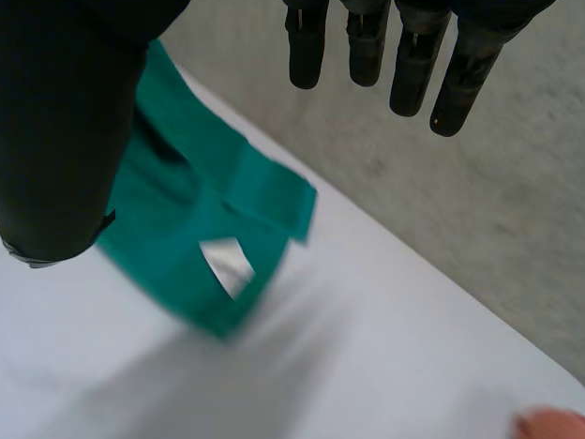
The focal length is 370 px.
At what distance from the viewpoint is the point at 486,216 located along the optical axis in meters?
0.542

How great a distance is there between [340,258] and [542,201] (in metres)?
0.306

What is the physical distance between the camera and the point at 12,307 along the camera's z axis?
19.4 cm

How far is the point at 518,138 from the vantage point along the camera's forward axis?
503 millimetres

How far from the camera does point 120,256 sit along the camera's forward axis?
25.6 centimetres

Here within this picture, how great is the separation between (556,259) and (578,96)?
218 millimetres

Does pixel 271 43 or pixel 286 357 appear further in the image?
pixel 271 43

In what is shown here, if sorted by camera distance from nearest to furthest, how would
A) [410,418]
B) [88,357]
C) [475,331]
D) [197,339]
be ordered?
[88,357], [197,339], [410,418], [475,331]

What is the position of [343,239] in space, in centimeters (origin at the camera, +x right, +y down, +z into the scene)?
(6.6, 2.6, 47.9)

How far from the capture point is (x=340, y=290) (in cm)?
37.5

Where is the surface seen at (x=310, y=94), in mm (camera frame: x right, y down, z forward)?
(31, -213, 626)

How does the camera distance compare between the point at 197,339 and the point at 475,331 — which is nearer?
the point at 197,339

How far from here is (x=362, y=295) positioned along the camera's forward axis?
39.1 centimetres

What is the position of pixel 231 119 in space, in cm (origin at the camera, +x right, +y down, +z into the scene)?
(-10.7, -17.5, 64.4)

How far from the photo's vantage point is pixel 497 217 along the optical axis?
536mm

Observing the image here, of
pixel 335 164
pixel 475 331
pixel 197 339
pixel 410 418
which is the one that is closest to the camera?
pixel 197 339

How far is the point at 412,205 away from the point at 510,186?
0.139 metres

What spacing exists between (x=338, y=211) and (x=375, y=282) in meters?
0.155

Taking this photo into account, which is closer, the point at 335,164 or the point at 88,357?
the point at 88,357

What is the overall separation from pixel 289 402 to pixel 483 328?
1.197 feet

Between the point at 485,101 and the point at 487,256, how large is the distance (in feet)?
0.739

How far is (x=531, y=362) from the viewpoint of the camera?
19.07 inches

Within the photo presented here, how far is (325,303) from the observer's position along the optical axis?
34.2cm
